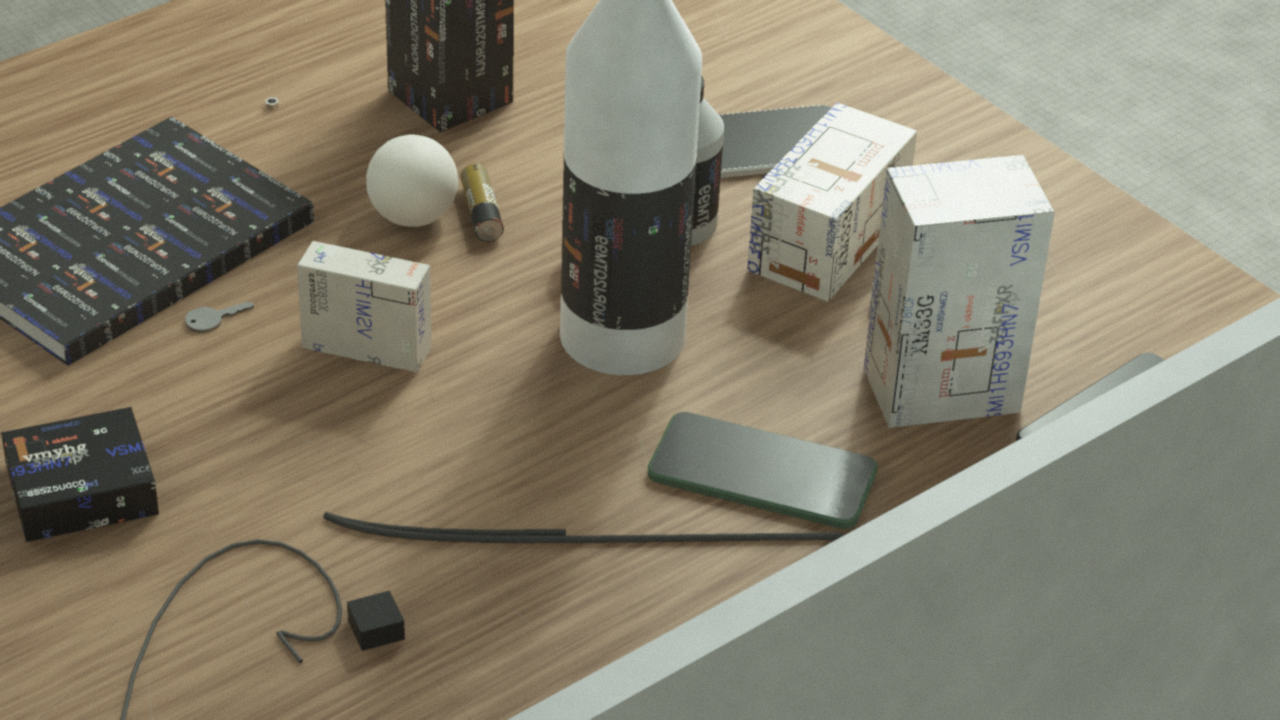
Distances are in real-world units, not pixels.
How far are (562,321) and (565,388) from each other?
0.171 feet

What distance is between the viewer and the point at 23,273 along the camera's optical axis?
6.079 ft

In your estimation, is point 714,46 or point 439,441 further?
point 714,46

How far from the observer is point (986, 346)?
5.762ft

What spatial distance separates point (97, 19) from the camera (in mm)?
3776

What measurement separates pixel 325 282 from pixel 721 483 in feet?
0.993

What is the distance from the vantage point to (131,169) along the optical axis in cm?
195.2

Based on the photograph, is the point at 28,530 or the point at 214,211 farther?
the point at 214,211

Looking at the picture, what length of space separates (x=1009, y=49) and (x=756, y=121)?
6.001 ft

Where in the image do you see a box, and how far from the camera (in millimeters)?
[365,306], 1788 millimeters

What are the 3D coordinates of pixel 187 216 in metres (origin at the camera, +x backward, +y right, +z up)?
(-1.910, -0.327, 0.104)

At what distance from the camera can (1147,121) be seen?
3.673 metres

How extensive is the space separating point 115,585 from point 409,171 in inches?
15.91

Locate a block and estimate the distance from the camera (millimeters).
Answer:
[376,620], 1608 millimeters

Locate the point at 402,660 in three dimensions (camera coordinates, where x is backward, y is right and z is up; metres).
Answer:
(-1.606, -0.144, -0.183)

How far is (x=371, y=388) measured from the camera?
1799 mm

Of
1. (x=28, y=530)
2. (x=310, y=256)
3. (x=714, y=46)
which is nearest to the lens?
(x=28, y=530)

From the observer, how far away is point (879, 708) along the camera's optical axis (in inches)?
49.30

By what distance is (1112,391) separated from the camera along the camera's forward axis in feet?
4.169
